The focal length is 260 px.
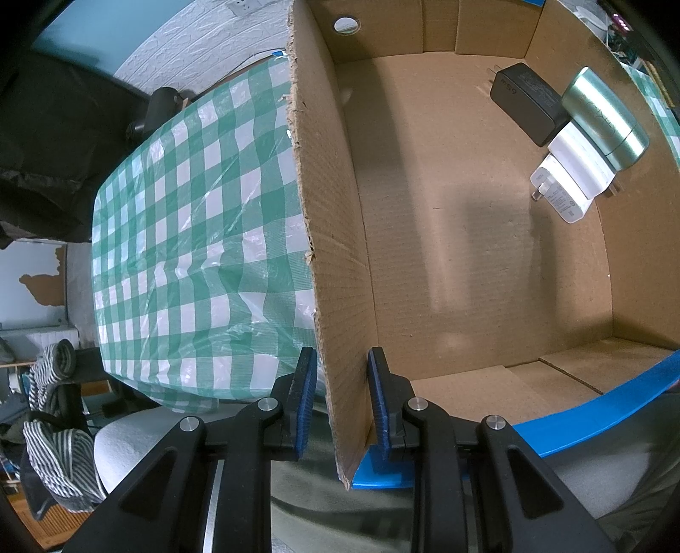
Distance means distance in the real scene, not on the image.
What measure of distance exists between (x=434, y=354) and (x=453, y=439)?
0.120 metres

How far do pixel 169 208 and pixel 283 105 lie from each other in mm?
216

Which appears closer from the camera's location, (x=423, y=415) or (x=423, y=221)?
(x=423, y=415)

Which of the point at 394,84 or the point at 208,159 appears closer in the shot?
the point at 394,84

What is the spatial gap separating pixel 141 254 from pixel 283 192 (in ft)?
0.922

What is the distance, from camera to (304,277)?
0.234 metres

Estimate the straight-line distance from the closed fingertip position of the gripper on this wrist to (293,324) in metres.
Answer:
0.113

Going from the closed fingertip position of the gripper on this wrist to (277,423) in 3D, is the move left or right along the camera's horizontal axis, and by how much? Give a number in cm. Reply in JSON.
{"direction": "left", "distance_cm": 1.9}

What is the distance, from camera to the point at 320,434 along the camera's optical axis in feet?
0.550

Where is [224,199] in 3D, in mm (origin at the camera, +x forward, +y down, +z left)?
(273, -101, 134)

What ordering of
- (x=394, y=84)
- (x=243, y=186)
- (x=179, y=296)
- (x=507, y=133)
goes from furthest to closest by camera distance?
(x=179, y=296)
(x=243, y=186)
(x=394, y=84)
(x=507, y=133)

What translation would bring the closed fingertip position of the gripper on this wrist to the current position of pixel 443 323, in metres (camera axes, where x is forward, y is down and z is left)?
(0.044, -0.008, -0.075)

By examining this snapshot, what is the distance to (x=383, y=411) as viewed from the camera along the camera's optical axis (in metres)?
0.078

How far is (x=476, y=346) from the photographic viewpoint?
169 mm

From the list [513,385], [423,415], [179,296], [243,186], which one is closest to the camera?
[423,415]

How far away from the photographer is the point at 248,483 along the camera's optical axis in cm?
4.7

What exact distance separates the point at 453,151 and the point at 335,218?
13.6 cm

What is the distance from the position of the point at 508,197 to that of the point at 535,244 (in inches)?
1.67

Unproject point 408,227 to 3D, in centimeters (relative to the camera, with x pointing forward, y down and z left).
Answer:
(18.1, -4.2, -5.0)

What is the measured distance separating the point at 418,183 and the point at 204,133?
0.977ft

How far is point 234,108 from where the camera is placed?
0.260 metres

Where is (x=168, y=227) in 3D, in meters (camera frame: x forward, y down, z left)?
(0.311, -0.084, 0.245)

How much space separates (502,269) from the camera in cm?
16.5

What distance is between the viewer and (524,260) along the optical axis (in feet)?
0.526

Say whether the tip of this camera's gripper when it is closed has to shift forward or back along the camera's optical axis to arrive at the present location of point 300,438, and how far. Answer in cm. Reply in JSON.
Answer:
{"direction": "back", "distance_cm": 6.0}

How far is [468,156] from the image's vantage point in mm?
170

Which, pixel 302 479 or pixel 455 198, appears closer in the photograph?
pixel 302 479
